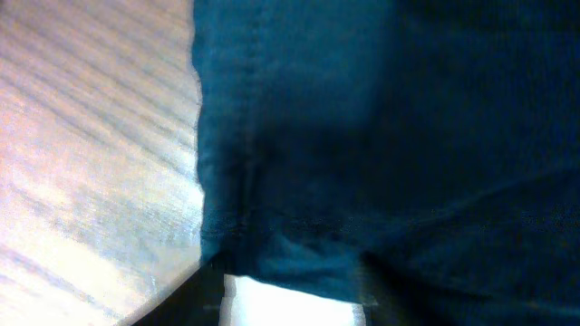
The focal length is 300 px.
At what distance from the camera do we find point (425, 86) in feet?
0.27

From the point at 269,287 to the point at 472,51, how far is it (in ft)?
0.32

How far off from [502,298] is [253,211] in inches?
3.48

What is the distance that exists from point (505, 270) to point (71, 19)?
155 mm

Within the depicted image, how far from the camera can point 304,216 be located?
0.324ft

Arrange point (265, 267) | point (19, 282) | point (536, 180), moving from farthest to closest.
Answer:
point (19, 282) → point (265, 267) → point (536, 180)

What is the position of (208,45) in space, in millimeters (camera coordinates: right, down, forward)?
(-24, -34, 83)

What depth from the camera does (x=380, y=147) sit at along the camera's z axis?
88mm

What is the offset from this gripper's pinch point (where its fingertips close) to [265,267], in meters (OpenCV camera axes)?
(-0.009, 0.004, 0.010)

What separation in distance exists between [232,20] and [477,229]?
0.316 ft

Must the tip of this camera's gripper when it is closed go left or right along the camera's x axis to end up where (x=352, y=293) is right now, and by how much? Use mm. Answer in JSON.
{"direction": "right", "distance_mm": 23}

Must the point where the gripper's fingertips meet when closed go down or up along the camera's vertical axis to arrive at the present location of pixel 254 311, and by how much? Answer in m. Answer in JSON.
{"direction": "down", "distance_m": 0.023}

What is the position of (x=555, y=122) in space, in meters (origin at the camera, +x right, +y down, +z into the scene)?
(0.071, -0.011, 0.078)

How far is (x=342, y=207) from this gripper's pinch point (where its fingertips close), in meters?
0.03

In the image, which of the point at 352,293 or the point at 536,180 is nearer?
the point at 536,180

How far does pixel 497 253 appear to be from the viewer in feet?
0.30

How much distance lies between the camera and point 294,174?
95 millimetres

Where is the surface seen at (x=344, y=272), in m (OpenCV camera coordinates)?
(0.018, 0.038, 0.102)

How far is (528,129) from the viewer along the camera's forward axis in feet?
0.26

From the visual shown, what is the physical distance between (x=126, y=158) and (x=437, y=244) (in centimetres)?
10.6

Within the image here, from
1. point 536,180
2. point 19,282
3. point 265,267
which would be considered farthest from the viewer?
point 19,282

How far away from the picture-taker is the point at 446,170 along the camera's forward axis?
0.285 ft

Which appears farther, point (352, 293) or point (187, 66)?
point (352, 293)

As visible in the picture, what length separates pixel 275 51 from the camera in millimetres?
83

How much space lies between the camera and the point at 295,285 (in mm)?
107

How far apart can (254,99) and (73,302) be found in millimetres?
124
